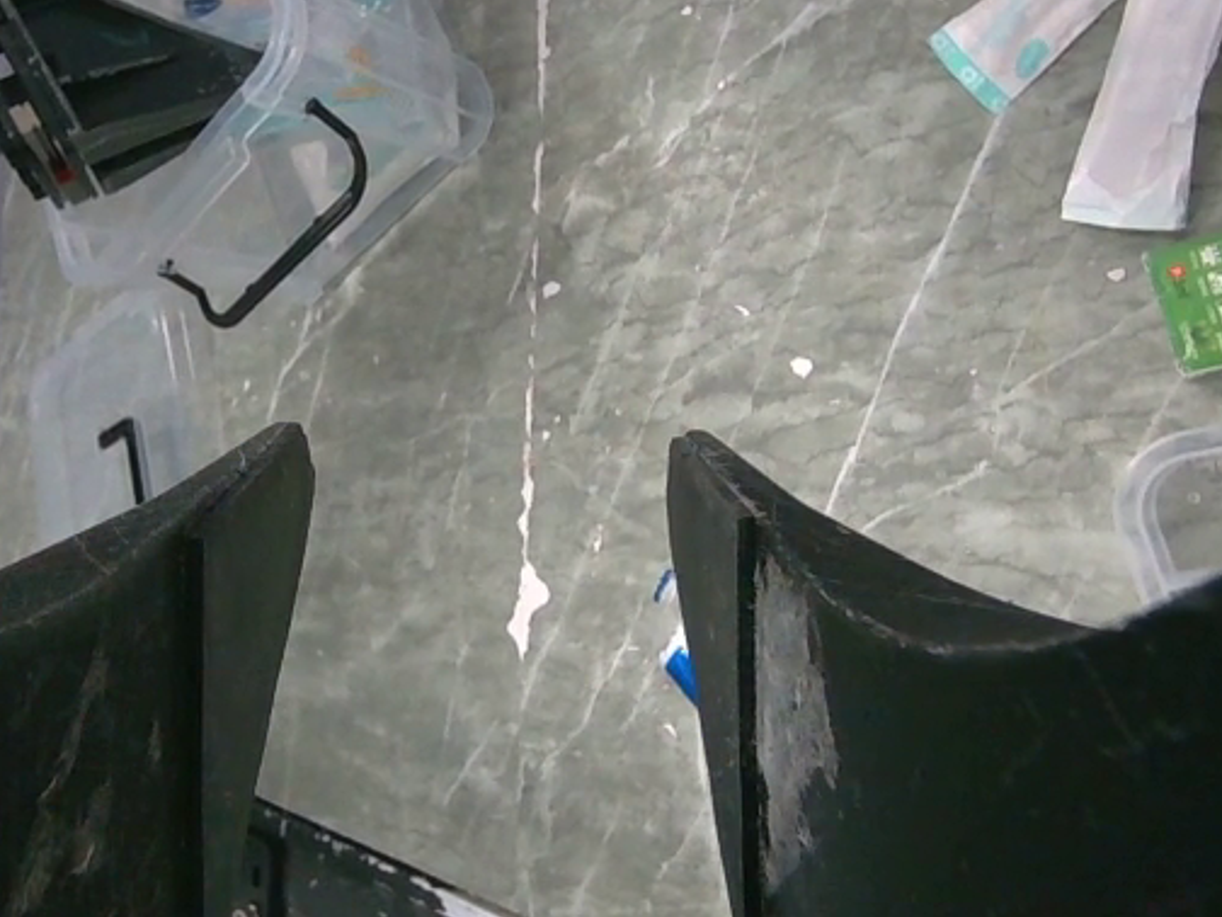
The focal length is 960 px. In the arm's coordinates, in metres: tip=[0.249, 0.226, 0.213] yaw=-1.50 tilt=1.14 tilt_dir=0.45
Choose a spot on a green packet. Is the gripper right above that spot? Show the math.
Green packet: pixel (1220, 280)
Going straight down, the gripper lands at: (910, 444)
Offset right in the picture ≈ 0.086 m
Offset up in the picture ≈ 0.041 m
Picture right, in the arm's axes = (cos(yaw), sin(yaw)) = (cos(-1.50), sin(-1.50)) = (0.071, -0.997)
Picture up, in the arm's axes = (-sin(yaw), cos(yaw)) = (0.997, 0.071)
Move = offset right × picture right + offset up × picture up = 0.086 × (0.071, -0.997) + 0.041 × (0.997, 0.071) = (0.047, -0.083) m
New position = tip + move = (0.249, 0.226) + (0.047, -0.083) = (0.296, 0.143) m
Distance to move = √(0.047² + (-0.083)²) = 0.095 m
Lined up (within 0.02 m)? 0.095 ≥ 0.02, so no
